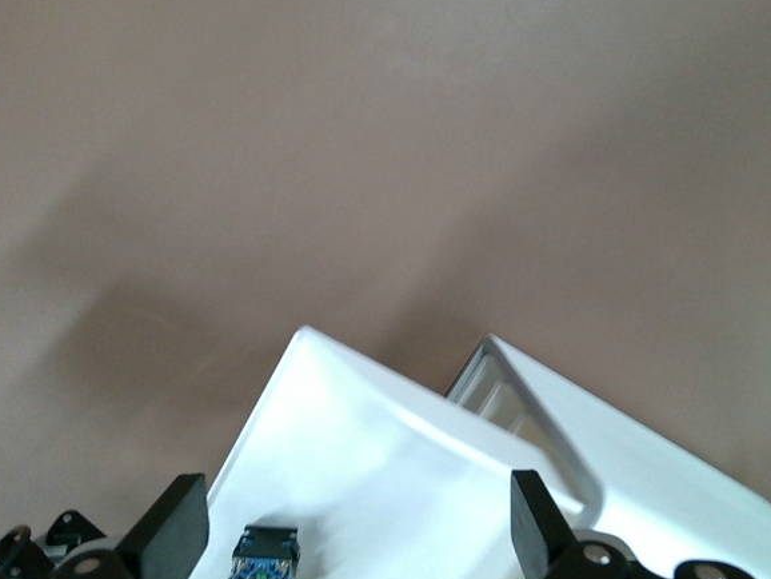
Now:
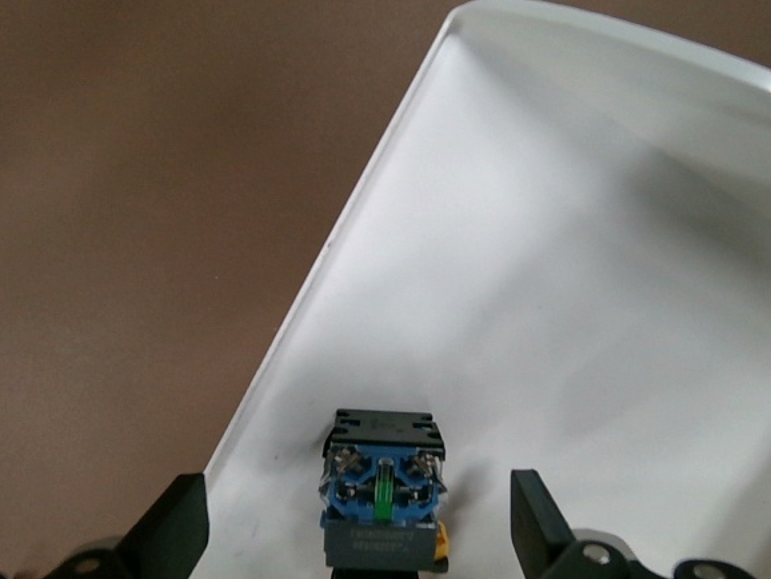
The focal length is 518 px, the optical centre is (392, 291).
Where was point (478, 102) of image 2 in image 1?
[317, 370]
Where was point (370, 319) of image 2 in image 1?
[261, 481]
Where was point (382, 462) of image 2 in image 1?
[260, 566]
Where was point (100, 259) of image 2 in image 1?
[114, 356]
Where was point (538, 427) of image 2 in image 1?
[360, 536]
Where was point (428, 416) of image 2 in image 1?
[295, 530]
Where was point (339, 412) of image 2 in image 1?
[246, 528]
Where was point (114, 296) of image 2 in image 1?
[125, 382]
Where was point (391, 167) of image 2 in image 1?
[269, 405]
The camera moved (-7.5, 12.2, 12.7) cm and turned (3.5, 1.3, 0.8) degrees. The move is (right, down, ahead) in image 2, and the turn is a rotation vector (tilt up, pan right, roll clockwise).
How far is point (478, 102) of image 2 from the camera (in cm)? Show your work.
In image 1: (317, 370)
Lens distortion: small
With the camera's turn undone = (317, 370) rotated by (-3.5, -1.3, -0.8) degrees = (305, 404)
Parallax in y = 404 - 102 = 302 px
Pixels from centre = 404 - 291 = 113 px
Depth = (focal length · move down - pixels from centre · move ahead) / parallax = (518 · 12.2 - 113 · 12.7) / 302 = (6319.6 - 1435.1) / 302 = 4884.5 / 302 = 16.2 cm
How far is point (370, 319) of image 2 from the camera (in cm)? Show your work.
In image 1: (261, 481)
Lens distortion: small
With the camera's turn undone = (261, 481) rotated by (-3.5, -1.3, -0.8) degrees = (248, 521)
Parallax in y = 521 - 319 = 202 px
Pixels from centre = 521 - 291 = 230 px
Depth = (focal length · move down - pixels from centre · move ahead) / parallax = (518 · 12.2 - 230 · 12.7) / 202 = (6319.6 - 2921) / 202 = 3398.6 / 202 = 16.8 cm
